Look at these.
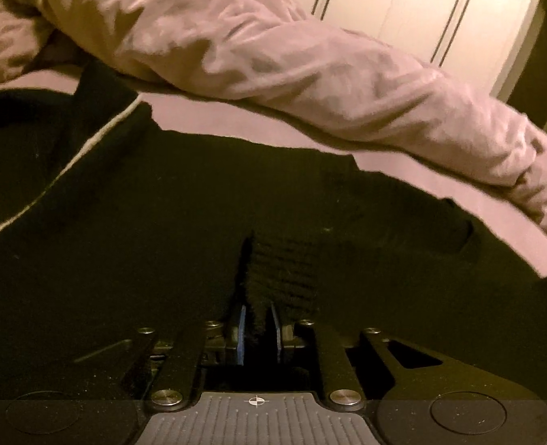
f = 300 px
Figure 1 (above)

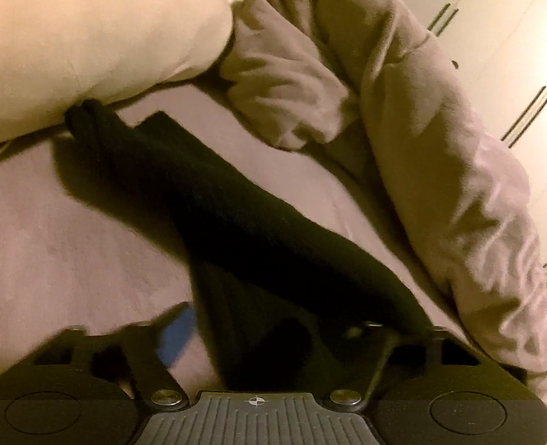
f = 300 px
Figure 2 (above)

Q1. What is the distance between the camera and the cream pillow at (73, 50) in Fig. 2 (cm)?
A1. Roughly 11.0cm.

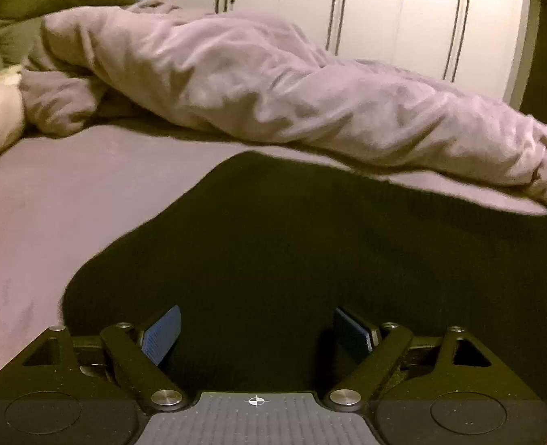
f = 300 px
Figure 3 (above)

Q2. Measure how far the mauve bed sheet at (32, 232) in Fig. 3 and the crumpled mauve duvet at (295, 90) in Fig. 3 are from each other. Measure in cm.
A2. Looks like 40.5cm.

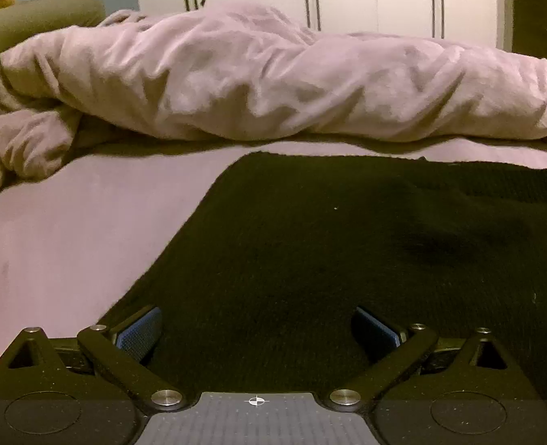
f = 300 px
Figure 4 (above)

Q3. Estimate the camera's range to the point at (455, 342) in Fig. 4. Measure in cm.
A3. Approximately 8.5cm.

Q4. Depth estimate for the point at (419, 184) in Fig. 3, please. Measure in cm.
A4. I'd say 42.1cm.

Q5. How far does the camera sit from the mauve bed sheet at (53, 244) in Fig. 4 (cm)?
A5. Close to 25.2cm.

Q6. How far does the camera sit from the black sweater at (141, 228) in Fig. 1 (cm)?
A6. 17.0cm.

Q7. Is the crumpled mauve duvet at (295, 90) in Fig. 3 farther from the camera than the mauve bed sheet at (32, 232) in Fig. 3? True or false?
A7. True

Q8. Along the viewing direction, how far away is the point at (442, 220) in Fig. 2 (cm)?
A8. Around 30.6cm.

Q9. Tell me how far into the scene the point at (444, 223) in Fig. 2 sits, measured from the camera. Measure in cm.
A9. About 30.5cm.

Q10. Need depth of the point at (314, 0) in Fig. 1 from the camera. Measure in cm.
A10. Roughly 154.4cm from the viewpoint.

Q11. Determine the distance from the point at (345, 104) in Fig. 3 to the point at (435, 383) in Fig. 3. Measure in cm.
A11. 43.0cm

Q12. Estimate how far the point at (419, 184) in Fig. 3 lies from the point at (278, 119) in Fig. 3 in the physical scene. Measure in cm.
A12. Somewhere around 23.5cm.

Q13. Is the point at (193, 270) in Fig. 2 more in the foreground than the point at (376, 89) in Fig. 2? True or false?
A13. True

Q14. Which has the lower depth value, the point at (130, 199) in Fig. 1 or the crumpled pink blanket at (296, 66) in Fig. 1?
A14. It looks like the point at (130, 199) in Fig. 1 is nearer.

